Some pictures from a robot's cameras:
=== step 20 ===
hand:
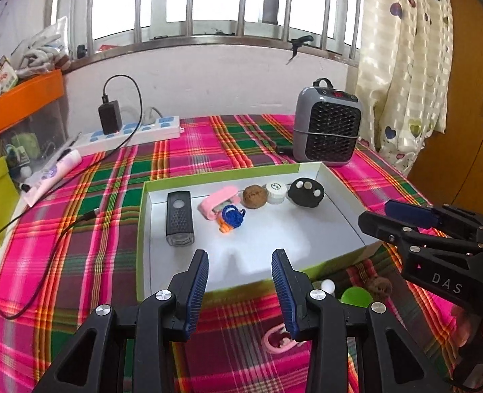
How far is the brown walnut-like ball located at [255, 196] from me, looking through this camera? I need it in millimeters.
234 mm
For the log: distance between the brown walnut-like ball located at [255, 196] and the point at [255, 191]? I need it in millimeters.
5 mm
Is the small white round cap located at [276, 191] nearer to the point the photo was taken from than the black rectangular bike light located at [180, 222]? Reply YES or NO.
NO
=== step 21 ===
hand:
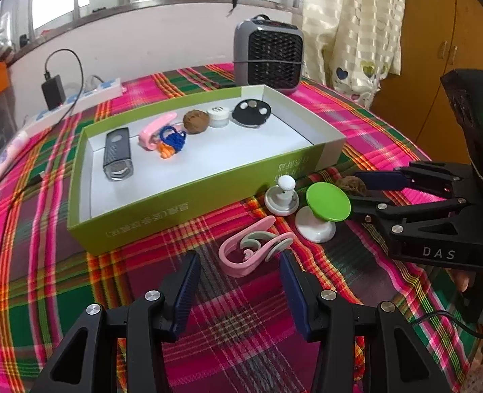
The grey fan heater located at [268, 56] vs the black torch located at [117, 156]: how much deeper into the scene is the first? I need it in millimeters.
104 mm
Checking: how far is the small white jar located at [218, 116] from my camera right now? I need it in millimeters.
219 mm
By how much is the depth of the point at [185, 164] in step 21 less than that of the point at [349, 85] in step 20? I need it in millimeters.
397 mm
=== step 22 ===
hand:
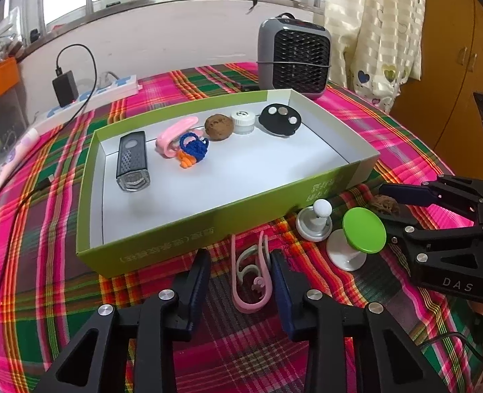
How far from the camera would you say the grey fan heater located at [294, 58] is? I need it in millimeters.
238 mm
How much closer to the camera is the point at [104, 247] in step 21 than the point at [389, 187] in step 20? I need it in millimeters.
195 mm
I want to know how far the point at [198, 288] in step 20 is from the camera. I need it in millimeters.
87 mm
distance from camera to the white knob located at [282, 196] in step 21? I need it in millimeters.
142 mm
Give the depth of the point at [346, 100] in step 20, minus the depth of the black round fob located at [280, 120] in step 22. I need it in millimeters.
52 mm
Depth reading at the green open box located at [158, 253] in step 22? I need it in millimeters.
112 mm
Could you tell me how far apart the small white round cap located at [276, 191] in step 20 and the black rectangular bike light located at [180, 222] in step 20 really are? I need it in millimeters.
117 mm
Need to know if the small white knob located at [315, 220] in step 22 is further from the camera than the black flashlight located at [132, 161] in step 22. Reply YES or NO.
NO
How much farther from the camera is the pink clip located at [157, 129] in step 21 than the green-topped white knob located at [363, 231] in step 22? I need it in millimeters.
77 mm
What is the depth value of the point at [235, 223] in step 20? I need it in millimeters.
215 mm
